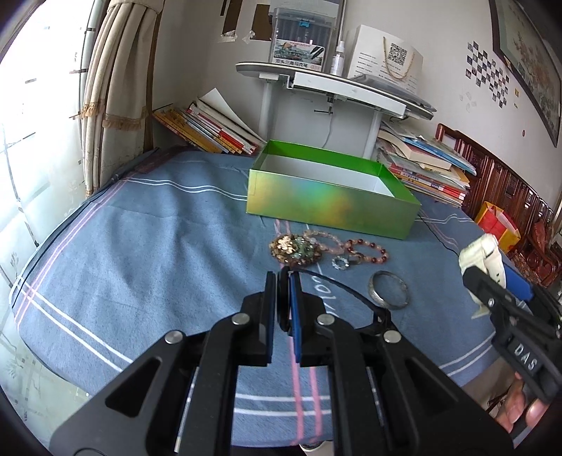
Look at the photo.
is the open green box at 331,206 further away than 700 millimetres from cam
no

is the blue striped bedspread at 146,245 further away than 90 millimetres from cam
yes

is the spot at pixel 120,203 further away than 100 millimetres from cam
yes

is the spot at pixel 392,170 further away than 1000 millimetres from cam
no

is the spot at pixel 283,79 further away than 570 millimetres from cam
no

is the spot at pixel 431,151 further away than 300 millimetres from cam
yes

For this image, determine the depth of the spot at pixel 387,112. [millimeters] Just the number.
395

